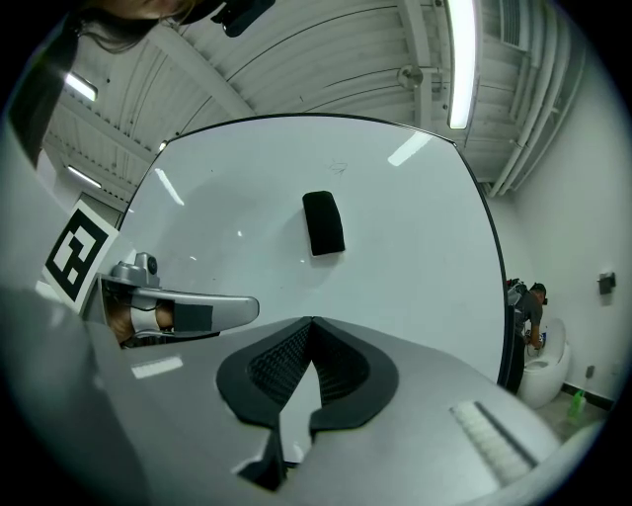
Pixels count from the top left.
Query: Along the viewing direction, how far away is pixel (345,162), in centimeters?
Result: 29.5 centimeters
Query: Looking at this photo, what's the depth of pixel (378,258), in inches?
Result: 9.4 inches
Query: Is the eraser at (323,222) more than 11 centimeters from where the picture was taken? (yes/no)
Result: yes
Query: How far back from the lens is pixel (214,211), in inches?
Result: 10.4 inches
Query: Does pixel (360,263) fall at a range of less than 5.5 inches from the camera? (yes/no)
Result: no
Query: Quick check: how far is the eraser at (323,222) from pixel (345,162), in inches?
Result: 6.6 inches
